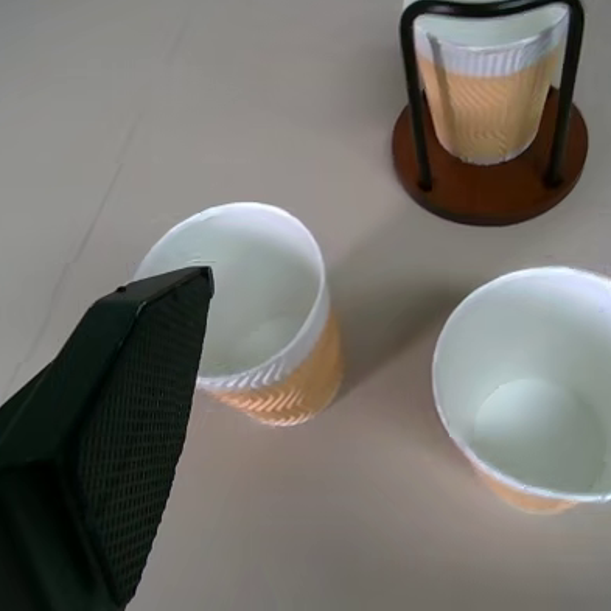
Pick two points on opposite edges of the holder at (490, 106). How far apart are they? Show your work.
Actual size ≈ 7.3 cm
Edge pixels: (403, 109), (573, 105)
Size in the image = √((573 − 403)² + (109 − 105)²) = 170 px
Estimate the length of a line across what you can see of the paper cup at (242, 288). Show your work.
Actual size ≈ 9.6 cm
Edge pixels: (199, 214), (314, 413)
Size in the image = √((314 − 199)² + (413 − 214)²) = 230 px
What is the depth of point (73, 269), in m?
0.351
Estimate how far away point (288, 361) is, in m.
0.209
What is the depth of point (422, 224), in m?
0.325
